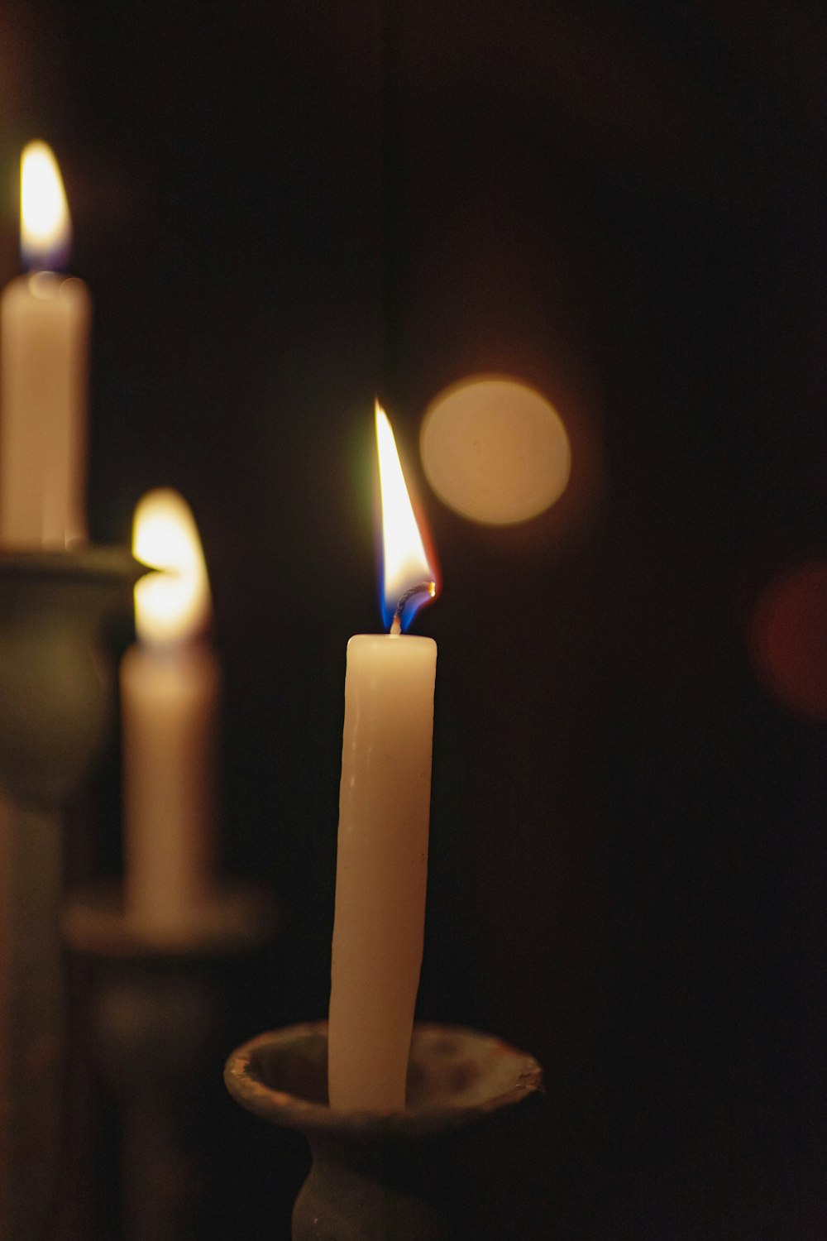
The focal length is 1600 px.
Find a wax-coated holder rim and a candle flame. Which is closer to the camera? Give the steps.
Wax-coated holder rim: pixel (371, 1121), depth ≈ 24.7 cm
Candle flame: pixel (401, 538), depth ≈ 29.3 cm
Comparison: 24.7 < 29.3
Closer: wax-coated holder rim
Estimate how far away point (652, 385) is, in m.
0.434
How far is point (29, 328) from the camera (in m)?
0.319
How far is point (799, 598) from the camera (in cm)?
41.2
